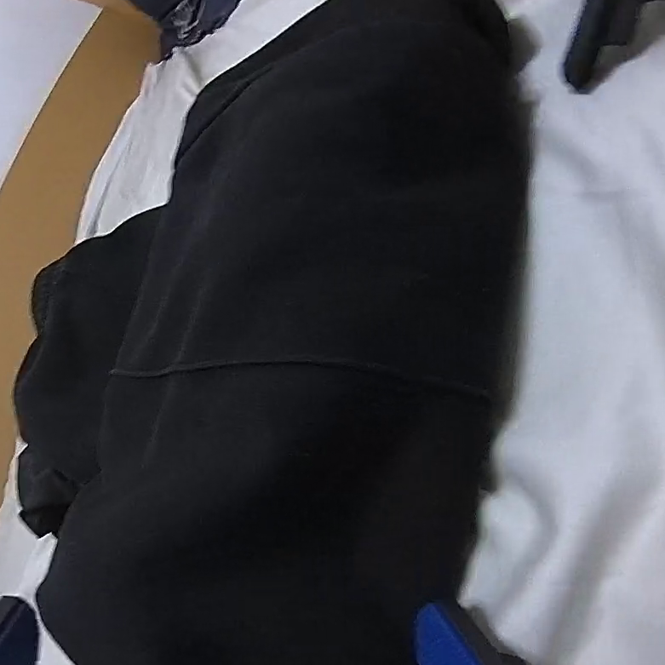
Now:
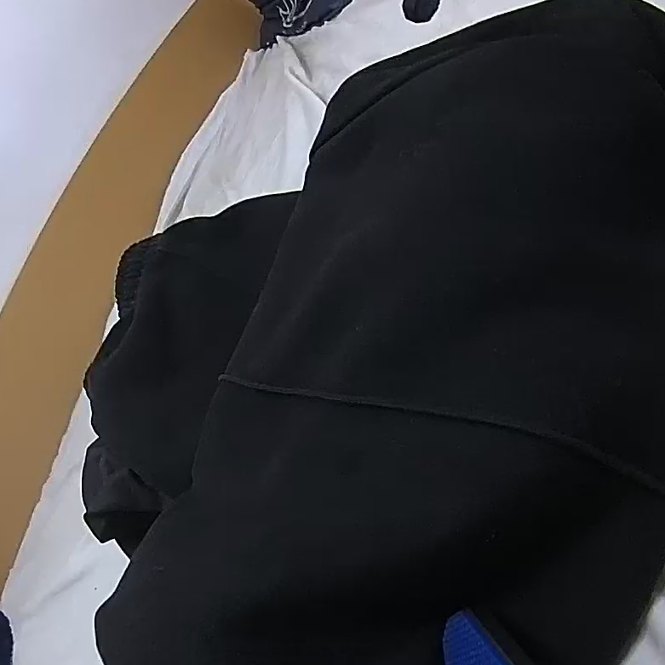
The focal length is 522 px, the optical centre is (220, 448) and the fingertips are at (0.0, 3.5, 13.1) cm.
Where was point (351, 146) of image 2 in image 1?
[204, 151]
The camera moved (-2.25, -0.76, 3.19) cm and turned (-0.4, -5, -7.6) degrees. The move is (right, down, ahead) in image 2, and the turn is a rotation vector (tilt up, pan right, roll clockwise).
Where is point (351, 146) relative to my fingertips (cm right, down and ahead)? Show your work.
In image 1: (204, 151)
Lens distortion: too large to triangulate
Depth ~ 15.2 cm
Right of the camera ~ 4.5 cm
Down from the camera ~ -10.3 cm
From the fingertips = (right, down, depth) - fingertips = (4.5, -10.3, 15.2) - (0.0, 3.5, 13.1) = (4.5, -13.8, 2.1) cm
Between the fingers? no
